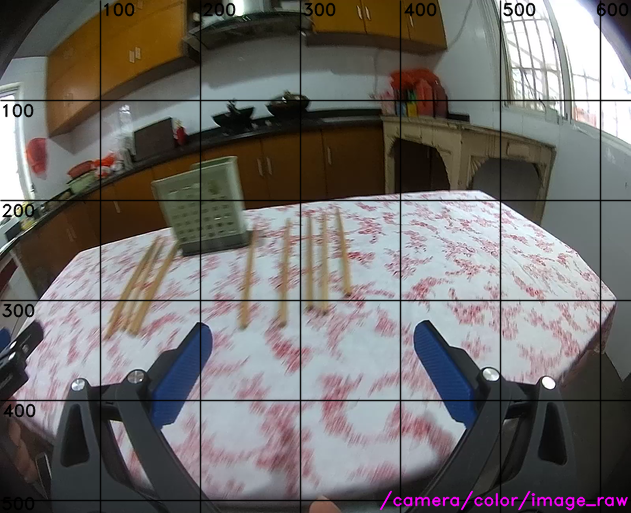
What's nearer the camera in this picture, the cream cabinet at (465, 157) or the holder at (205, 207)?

the holder

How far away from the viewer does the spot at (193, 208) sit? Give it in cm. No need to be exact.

35 centimetres

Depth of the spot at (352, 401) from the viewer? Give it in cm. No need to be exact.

17 centimetres

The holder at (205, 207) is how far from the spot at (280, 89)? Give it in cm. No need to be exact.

183 centimetres

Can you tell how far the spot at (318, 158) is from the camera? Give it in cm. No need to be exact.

147 centimetres

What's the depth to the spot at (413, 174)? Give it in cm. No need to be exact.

162 centimetres

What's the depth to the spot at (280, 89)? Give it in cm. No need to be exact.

163 centimetres

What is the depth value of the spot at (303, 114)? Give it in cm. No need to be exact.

156 centimetres

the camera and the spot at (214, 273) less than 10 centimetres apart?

no

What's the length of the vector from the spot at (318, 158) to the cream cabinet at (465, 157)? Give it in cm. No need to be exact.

95 centimetres

